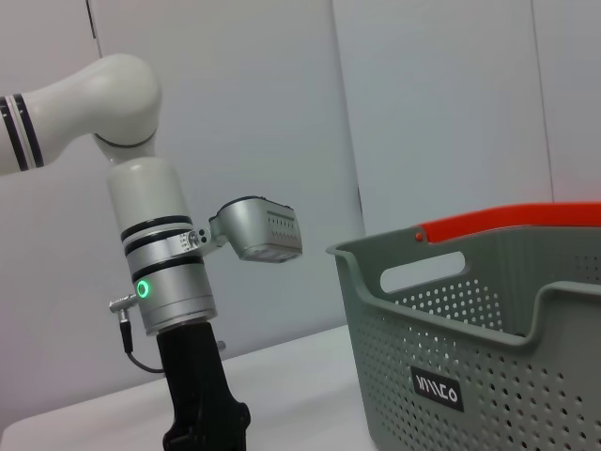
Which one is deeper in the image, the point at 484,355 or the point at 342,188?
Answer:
the point at 342,188
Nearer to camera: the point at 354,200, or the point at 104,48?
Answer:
the point at 104,48
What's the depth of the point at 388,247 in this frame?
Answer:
594mm
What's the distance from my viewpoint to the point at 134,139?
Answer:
533mm
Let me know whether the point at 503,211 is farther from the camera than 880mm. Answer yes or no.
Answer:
no
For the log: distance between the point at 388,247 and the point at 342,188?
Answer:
393mm
